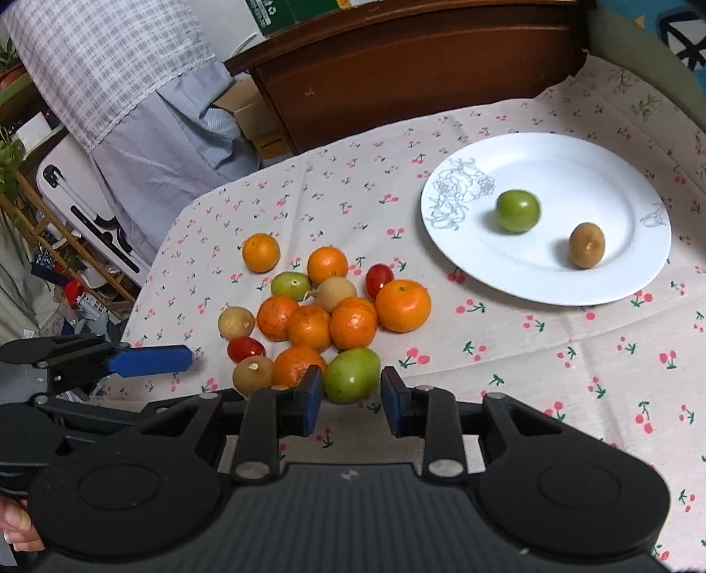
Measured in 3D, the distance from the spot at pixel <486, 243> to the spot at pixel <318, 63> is 33 cm.
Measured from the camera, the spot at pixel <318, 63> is 35 cm away.
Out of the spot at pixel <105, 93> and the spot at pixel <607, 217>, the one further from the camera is the spot at pixel <105, 93>.
